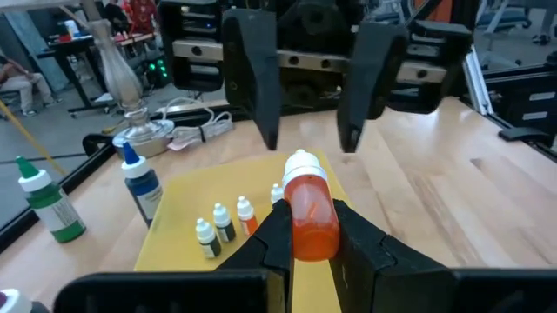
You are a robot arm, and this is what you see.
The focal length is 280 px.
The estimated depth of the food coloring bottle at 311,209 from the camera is 0.09 meters.
